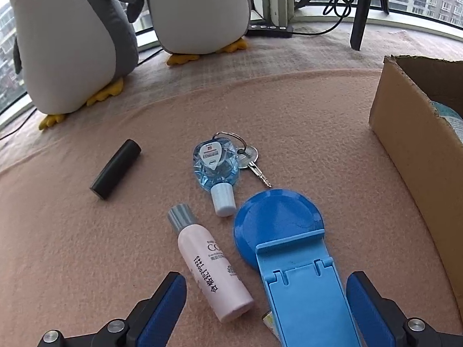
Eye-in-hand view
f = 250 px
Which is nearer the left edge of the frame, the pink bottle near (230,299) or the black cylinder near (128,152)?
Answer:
the black cylinder
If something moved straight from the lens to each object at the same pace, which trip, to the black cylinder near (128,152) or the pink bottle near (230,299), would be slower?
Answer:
the black cylinder
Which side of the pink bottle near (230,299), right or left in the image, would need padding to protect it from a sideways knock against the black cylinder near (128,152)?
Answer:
left
